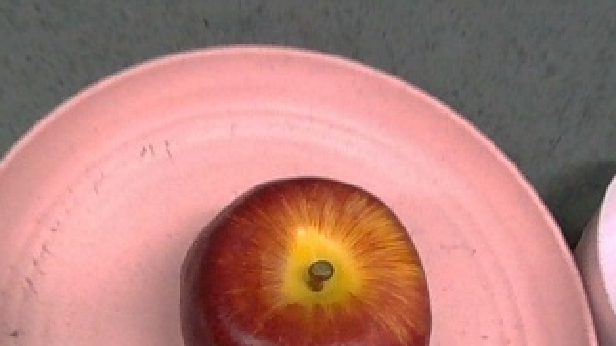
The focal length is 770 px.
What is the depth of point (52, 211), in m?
0.275
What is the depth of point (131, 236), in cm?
28.2
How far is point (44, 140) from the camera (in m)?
0.271
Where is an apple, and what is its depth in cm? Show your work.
Position in the image: (303, 304)
Endpoints: (180, 308), (429, 308)
Span in the image = 429 - 180 = 249 px
Real span ≈ 7.1 cm
Distance from the camera = focal length × real span / span in the image = 770 × 7.1 / 249 = 22.0 cm
